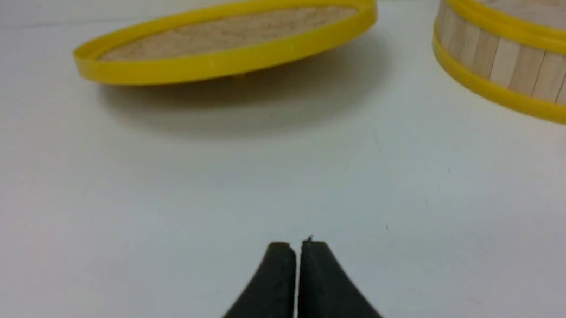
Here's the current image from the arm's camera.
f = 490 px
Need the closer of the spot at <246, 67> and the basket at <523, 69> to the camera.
the spot at <246, 67>
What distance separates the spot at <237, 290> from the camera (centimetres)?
27 centimetres
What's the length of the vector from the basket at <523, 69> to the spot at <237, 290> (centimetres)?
26 centimetres
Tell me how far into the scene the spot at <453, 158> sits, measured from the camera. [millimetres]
345 millimetres
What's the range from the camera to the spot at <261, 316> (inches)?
3 inches
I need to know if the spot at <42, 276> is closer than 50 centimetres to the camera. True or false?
true
